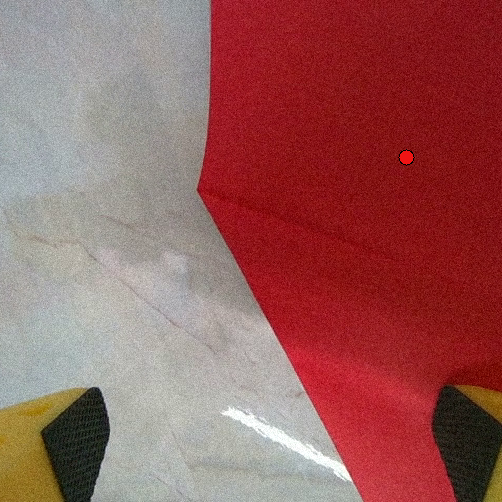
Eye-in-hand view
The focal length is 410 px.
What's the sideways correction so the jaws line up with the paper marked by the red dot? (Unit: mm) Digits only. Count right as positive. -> 27
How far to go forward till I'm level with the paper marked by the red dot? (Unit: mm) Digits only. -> 14
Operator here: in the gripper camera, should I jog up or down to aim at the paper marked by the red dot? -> up
